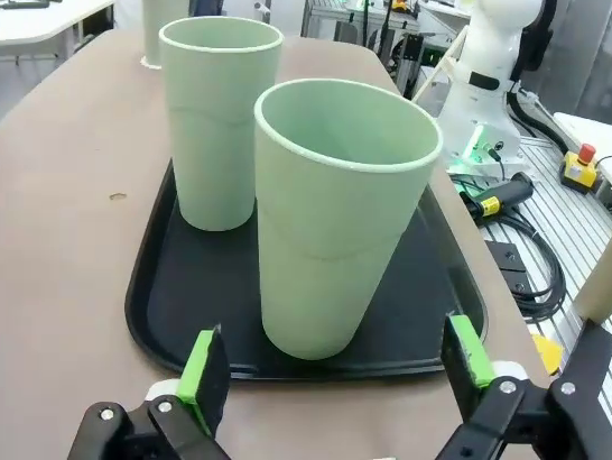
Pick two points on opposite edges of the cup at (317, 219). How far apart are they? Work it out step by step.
Real span ≈ 6.9 cm
Opposite edges: (257, 220), (410, 218)
Span in pixels = √((410 − 257)² + (220 − 218)²) = 153 px
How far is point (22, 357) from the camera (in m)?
0.19
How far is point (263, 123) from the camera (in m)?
0.15
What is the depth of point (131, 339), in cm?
22.7
